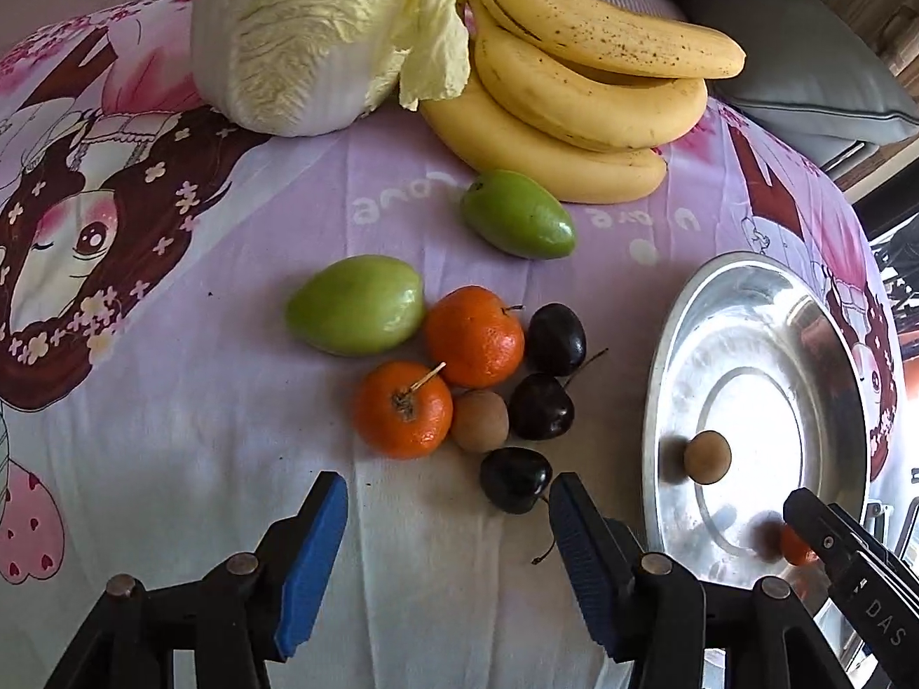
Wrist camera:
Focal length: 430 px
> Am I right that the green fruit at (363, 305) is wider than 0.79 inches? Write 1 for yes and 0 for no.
1
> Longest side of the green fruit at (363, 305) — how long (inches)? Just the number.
2
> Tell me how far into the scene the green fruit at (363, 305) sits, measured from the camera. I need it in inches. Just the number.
6
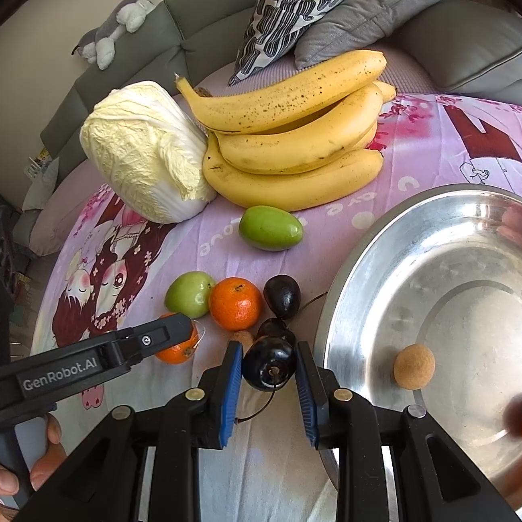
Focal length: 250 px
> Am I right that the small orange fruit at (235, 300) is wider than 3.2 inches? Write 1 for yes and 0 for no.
0
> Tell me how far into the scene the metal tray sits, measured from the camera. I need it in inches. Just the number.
5
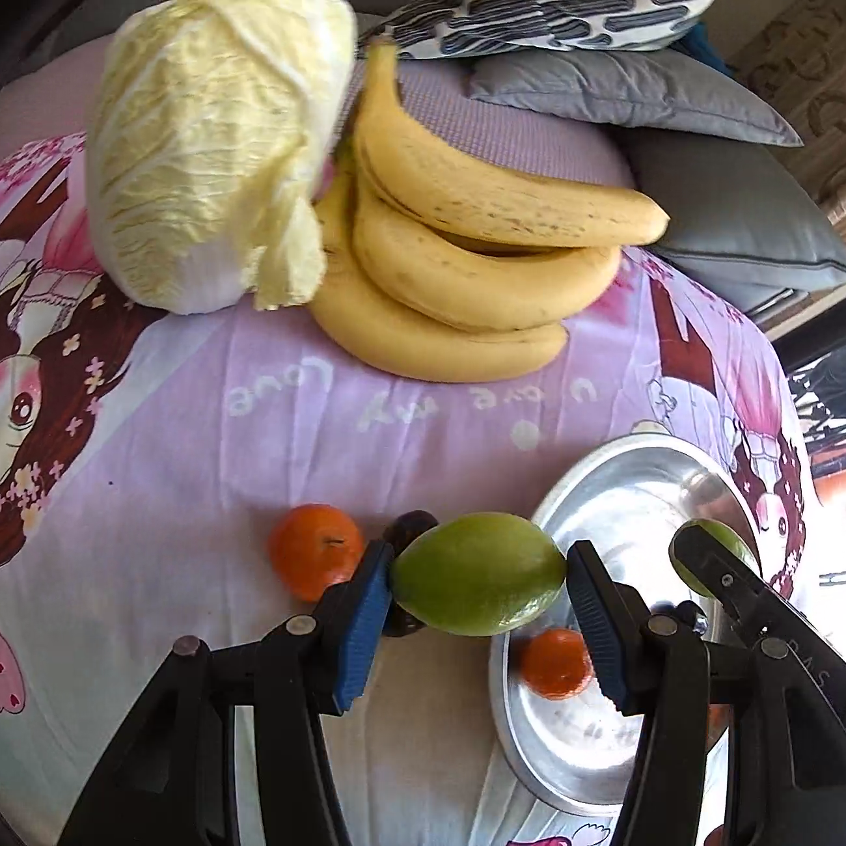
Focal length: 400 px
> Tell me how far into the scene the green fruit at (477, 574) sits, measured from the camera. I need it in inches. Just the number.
4
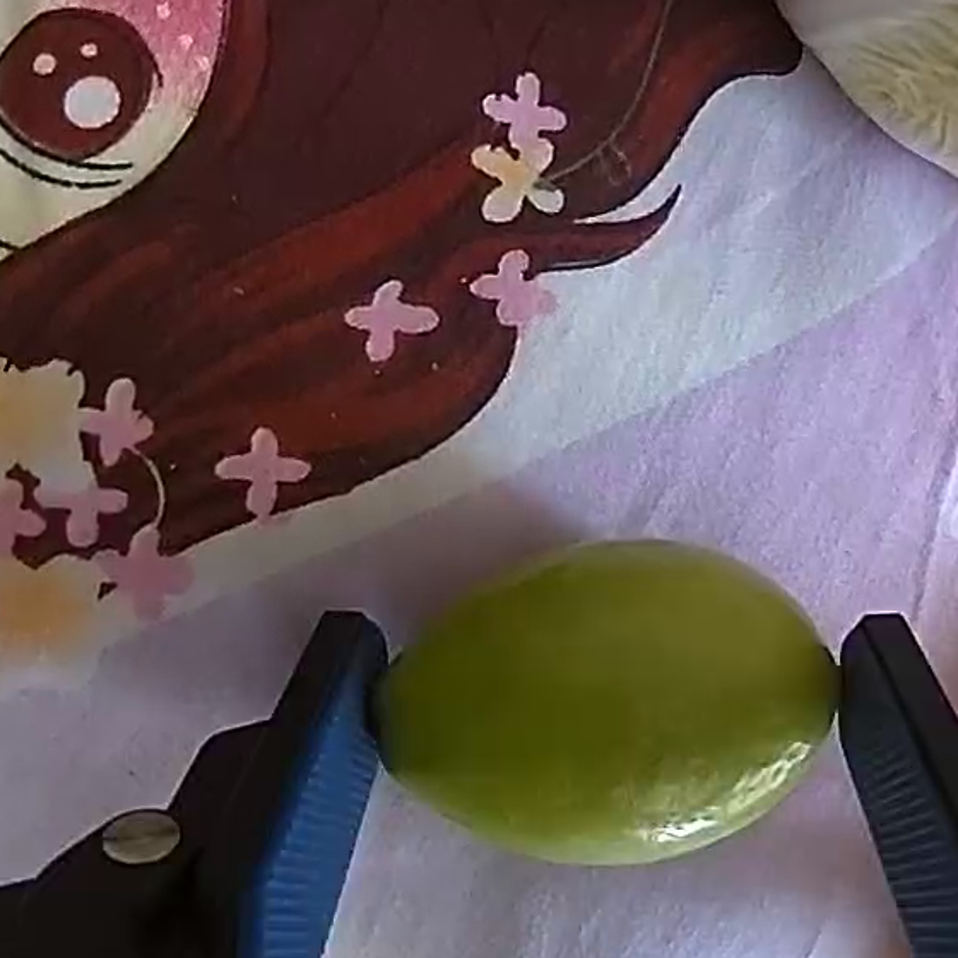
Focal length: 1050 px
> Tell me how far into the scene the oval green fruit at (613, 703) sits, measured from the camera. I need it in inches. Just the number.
4
